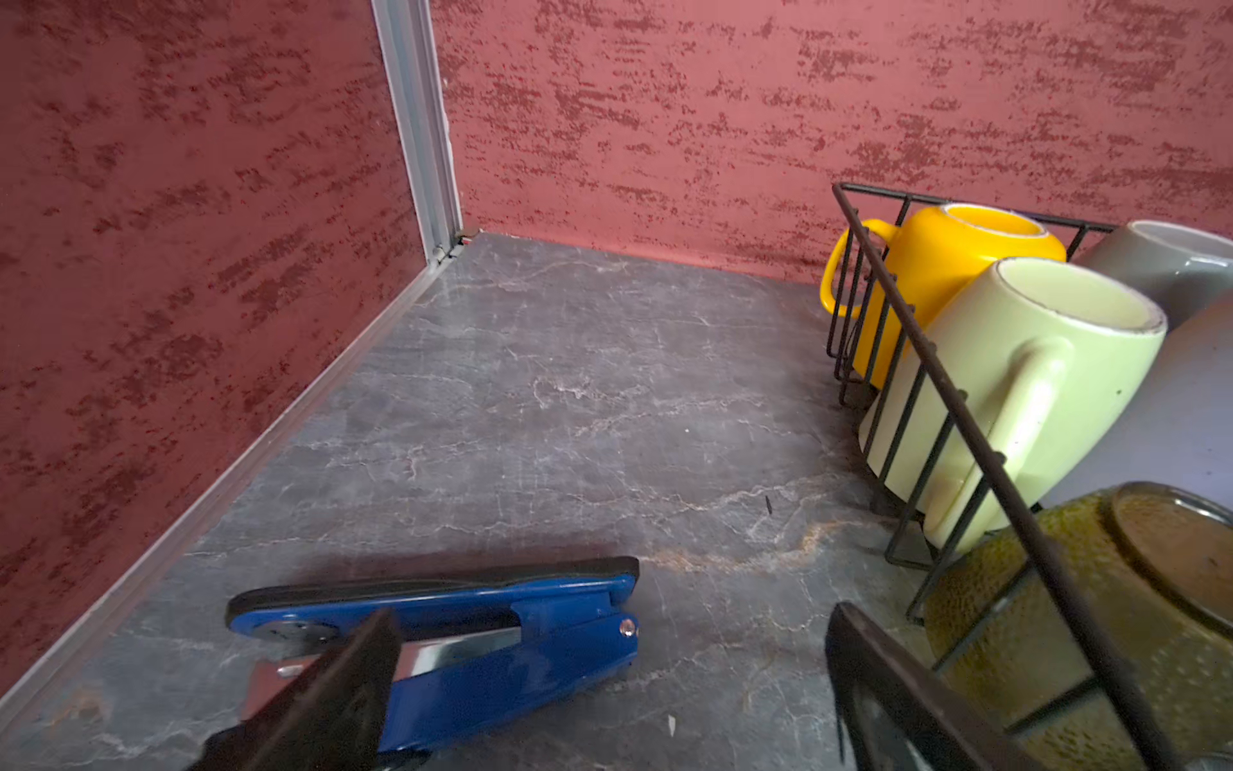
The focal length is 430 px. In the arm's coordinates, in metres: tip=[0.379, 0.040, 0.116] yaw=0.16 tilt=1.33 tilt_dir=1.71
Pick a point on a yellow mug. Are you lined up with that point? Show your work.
Yellow mug: at (952, 239)
Spot straight below the gripper: (585, 757)
Gap right in the picture ≈ 0.185 m
Gap up in the picture ≈ 0.183 m
Picture right, in the arm's axes = (cos(yaw), sin(yaw)) = (cos(0.16), sin(0.16)) = (0.987, 0.159)
Picture up, in the arm's axes = (-sin(yaw), cos(yaw)) = (-0.159, 0.987)
Move = gap right · picture right + gap up · picture up = 0.185 · (0.987, 0.159) + 0.183 · (-0.159, 0.987) = (0.153, 0.210) m
Target = tip + move = (0.379, 0.040) + (0.153, 0.210) = (0.532, 0.250) m
Length of the move = √(0.153² + 0.210²) = 0.260 m
Lined up (within 0.02 m)? 0.260 ≥ 0.02, so no
